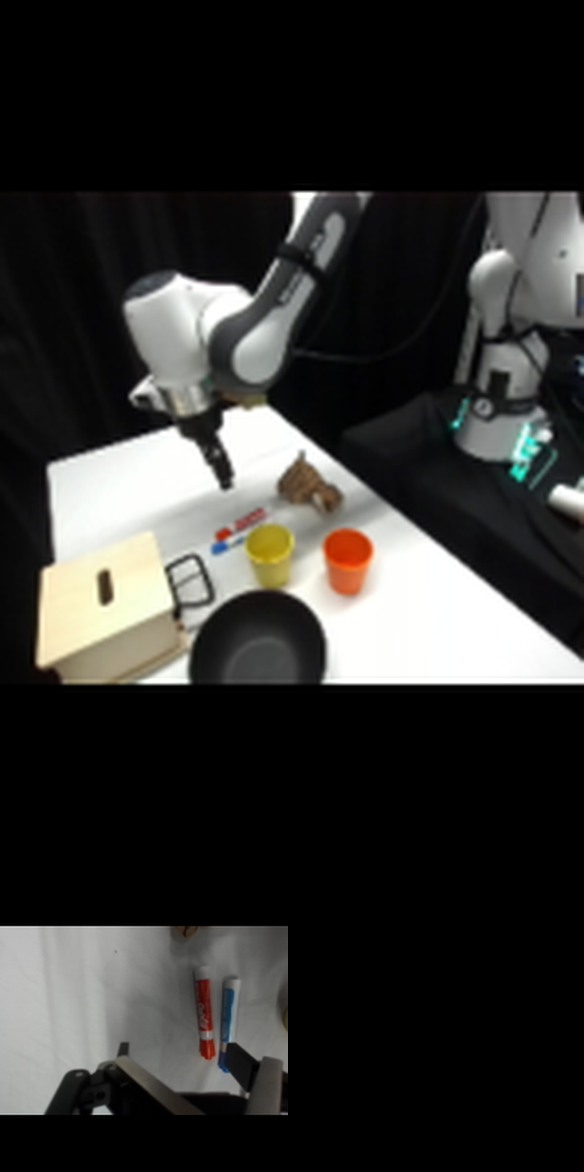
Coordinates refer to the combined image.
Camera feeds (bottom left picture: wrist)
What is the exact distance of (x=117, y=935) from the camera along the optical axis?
226 millimetres

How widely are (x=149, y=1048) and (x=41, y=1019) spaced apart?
15.9 cm

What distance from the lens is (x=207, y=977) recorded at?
22.6 centimetres

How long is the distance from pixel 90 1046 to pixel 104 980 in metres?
0.095

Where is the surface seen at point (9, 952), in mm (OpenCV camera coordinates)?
(-181, -102, 239)

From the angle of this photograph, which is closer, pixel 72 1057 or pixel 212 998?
pixel 212 998

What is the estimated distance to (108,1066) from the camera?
4.28 inches

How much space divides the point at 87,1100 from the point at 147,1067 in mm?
166

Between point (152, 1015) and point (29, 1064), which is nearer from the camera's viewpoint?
point (152, 1015)

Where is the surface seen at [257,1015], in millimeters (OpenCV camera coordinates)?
(146, -17, 236)

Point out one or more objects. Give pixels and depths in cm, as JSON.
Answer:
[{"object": "thin red pen", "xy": [204, 1010], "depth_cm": 23.1}, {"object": "thin blue pen", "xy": [230, 1019], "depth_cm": 23.6}]

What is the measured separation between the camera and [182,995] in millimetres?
237

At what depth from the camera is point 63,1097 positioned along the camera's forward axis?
0.272ft

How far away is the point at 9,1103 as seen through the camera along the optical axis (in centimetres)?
28.9

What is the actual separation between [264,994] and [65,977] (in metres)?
0.260

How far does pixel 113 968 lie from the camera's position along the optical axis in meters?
0.235

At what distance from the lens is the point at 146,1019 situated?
247 millimetres

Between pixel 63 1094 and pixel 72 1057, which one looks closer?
pixel 63 1094
